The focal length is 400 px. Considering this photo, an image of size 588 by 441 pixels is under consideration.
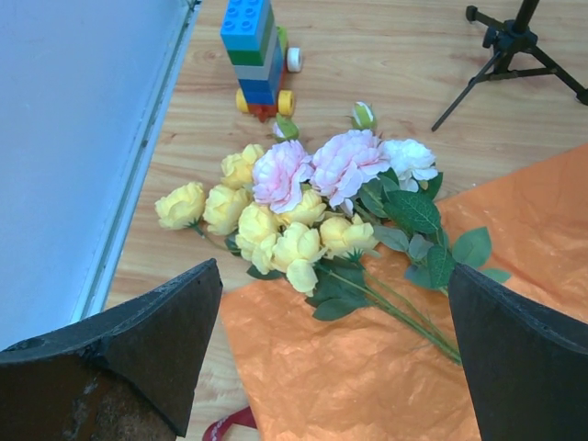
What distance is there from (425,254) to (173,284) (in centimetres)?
25.0

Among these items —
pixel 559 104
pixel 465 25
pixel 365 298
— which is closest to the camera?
pixel 365 298

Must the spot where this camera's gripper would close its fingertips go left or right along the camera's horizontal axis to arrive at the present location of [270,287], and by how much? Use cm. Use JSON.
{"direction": "left", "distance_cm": 3.7}

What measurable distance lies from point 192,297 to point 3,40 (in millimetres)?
356

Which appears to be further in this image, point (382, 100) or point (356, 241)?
point (382, 100)

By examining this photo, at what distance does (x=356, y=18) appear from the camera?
1.692ft

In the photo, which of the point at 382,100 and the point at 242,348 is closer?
the point at 242,348

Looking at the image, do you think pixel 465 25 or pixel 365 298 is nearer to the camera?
pixel 365 298

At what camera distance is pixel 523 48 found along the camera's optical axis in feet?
1.28

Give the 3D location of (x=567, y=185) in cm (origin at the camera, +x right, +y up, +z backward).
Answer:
(28.7, 3.7, -38.6)

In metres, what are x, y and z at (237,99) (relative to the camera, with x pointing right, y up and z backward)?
(-0.063, 0.137, -0.460)

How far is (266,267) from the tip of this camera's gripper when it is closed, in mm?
228

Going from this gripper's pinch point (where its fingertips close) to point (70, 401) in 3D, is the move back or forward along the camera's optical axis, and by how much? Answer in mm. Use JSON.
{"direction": "back", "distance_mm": 80}

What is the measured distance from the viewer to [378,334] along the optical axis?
1.180 feet

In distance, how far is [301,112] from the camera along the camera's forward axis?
1.538ft

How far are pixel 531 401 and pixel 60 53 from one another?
0.47 meters

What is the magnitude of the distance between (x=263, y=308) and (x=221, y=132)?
0.696 feet

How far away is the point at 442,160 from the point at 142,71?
0.39 metres

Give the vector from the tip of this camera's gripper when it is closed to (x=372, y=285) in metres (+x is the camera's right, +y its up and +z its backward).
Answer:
(0.061, -0.044, -0.228)

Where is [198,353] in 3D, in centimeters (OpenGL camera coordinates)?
(-3.0, -4.2, -12.9)

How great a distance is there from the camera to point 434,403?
33.0 cm

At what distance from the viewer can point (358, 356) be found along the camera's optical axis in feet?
1.17

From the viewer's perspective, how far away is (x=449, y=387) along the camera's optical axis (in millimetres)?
334

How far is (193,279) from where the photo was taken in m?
0.12

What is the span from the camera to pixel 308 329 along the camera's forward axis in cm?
37.1

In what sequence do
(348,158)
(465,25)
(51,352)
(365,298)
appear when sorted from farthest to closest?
(465,25) > (365,298) > (348,158) > (51,352)

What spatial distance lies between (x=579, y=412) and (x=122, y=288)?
0.42 meters
